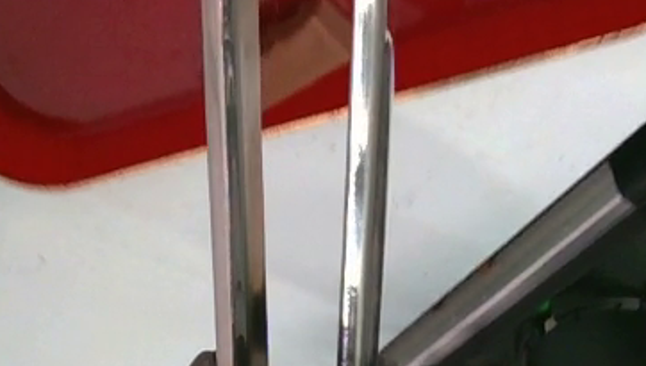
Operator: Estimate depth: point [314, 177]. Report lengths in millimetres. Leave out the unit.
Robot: 289
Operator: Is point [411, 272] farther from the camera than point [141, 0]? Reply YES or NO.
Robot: YES.
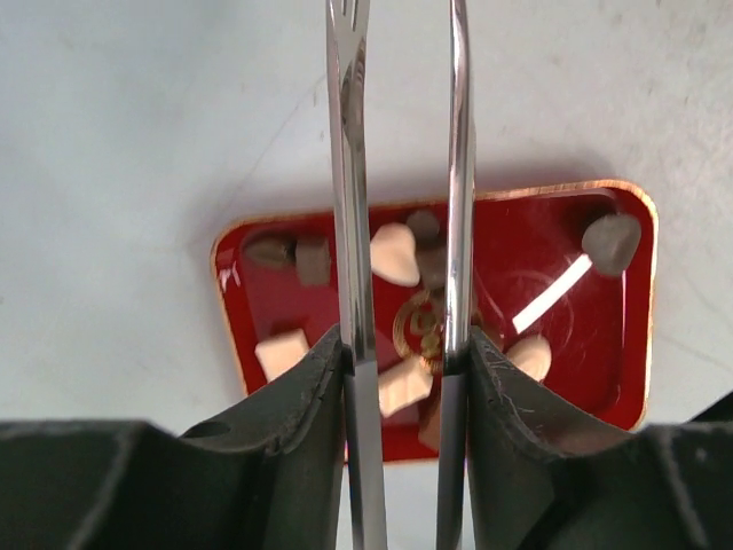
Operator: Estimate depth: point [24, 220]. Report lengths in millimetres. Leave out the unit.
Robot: 303
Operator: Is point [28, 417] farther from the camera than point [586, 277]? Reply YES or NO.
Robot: YES.
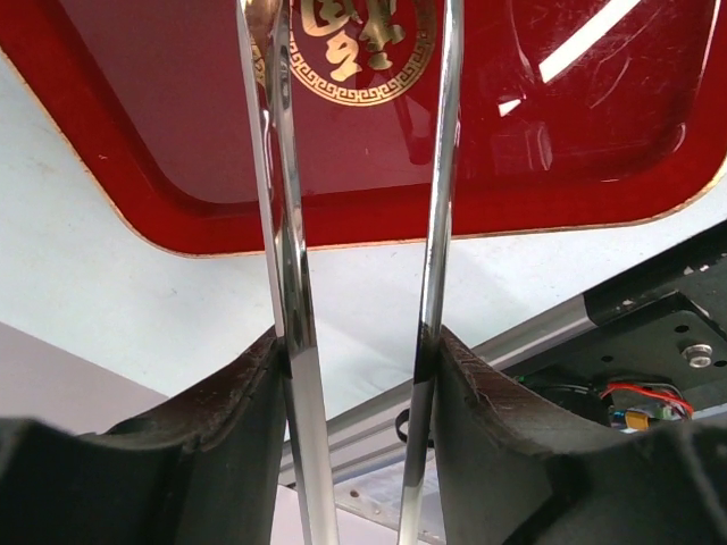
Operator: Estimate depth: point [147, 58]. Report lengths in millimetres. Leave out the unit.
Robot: 187
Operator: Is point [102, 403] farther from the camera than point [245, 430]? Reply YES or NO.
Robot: YES.
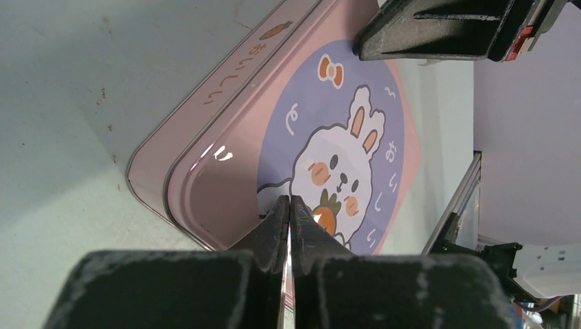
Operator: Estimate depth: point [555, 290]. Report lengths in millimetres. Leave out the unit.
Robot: 404
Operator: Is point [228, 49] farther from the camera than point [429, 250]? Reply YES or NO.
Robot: NO.
